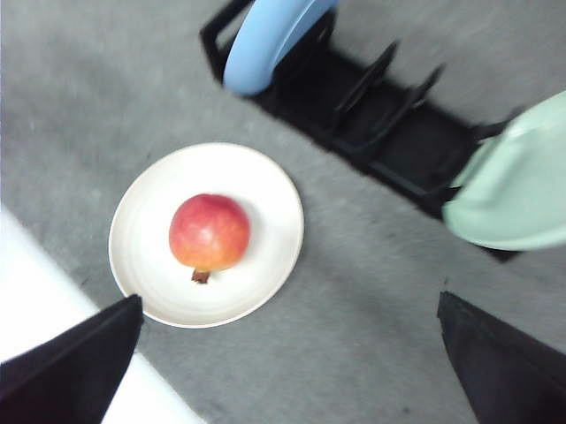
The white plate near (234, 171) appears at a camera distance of 46 centimeters.
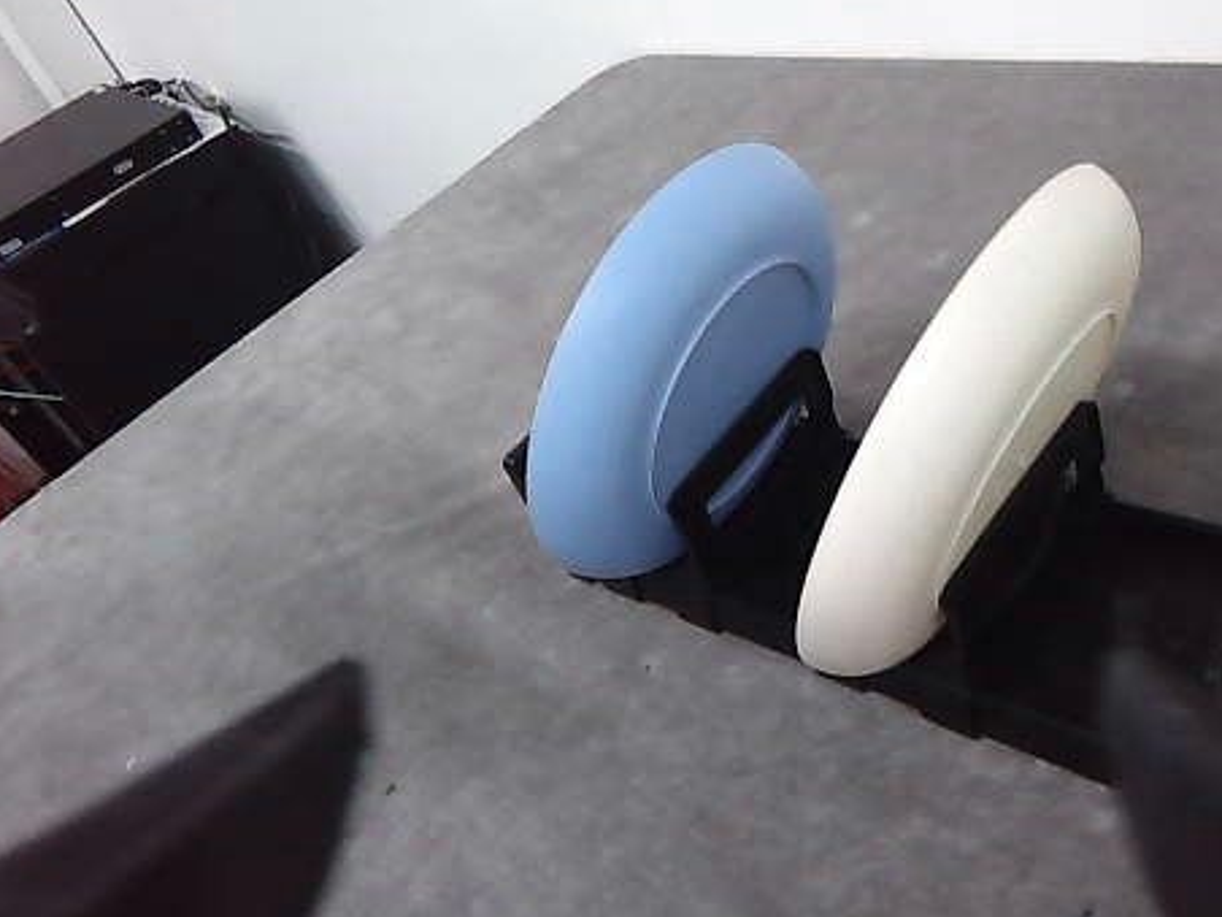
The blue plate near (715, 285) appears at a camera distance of 46 centimeters.
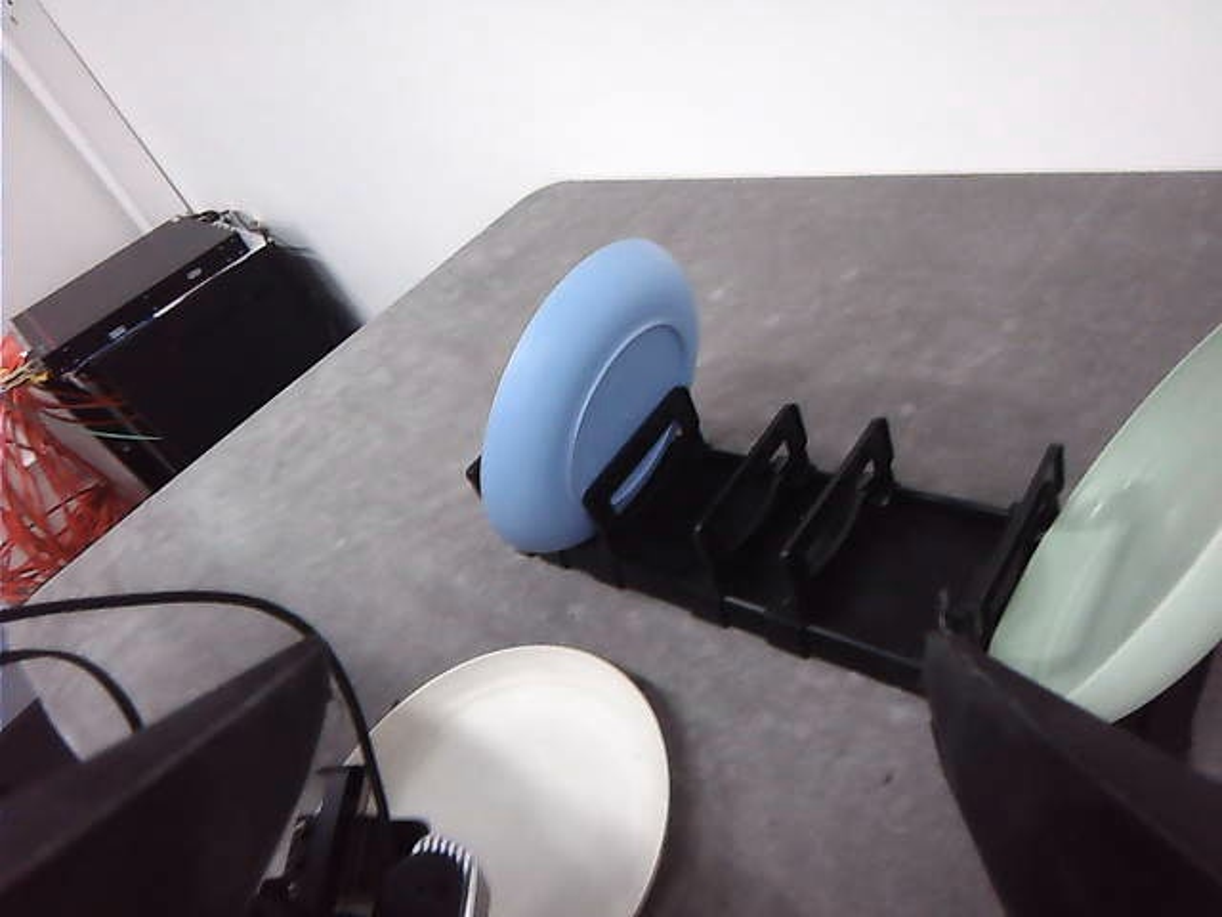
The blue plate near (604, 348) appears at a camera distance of 45 centimeters.
